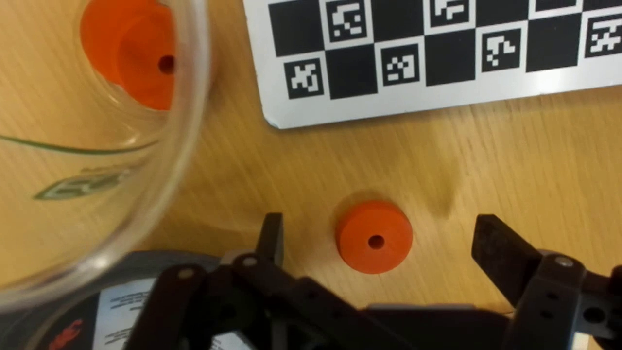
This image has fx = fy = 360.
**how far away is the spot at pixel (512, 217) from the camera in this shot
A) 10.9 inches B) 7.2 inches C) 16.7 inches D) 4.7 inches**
B) 7.2 inches

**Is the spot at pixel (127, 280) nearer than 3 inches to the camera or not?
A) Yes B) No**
B) No

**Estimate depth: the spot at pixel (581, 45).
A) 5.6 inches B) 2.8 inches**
A) 5.6 inches

